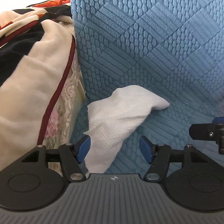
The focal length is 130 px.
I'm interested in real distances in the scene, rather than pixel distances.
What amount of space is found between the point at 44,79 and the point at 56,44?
0.07m

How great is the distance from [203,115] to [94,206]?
282 mm

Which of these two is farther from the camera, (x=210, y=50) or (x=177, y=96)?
(x=177, y=96)

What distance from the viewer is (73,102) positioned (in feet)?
0.71

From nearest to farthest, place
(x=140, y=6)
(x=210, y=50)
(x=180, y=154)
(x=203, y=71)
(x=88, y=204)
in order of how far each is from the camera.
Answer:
(x=88, y=204) → (x=180, y=154) → (x=140, y=6) → (x=210, y=50) → (x=203, y=71)

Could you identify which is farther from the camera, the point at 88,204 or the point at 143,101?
the point at 143,101

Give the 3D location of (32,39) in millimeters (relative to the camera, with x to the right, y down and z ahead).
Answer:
(-133, -120, 160)

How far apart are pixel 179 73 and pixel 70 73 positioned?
0.717ft

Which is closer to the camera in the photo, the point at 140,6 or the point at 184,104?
the point at 140,6

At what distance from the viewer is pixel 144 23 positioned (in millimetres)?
184

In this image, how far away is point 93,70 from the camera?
24.6cm

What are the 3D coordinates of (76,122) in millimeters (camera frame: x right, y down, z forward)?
(-73, 21, 254)

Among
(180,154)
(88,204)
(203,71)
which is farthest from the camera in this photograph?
(203,71)

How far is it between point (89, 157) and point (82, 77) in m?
0.16

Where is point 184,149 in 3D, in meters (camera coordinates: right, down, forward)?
(0.057, 0.030, 0.087)

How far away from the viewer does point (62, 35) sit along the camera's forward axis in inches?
7.49

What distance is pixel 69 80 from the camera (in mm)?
206

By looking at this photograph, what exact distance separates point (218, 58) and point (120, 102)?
0.24 meters

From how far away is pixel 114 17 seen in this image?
182 millimetres

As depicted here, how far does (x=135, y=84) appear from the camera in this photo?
0.26 meters

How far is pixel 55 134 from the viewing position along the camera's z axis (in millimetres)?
180

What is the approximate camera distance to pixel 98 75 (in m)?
0.25

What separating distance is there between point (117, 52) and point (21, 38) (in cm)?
18.4
